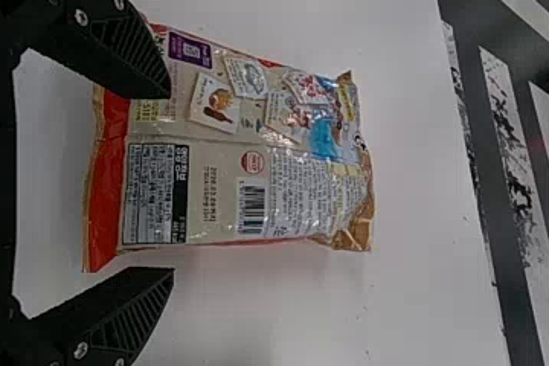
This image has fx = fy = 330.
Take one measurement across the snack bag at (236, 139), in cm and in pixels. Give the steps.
True span ≈ 19.6 cm
Edge pixels: (95, 150), (358, 130)
Apparent span = √((358 − 95)² + (150 − 130)²) = 264 px
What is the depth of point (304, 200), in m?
0.230
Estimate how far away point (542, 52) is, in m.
3.274
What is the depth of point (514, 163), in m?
2.244
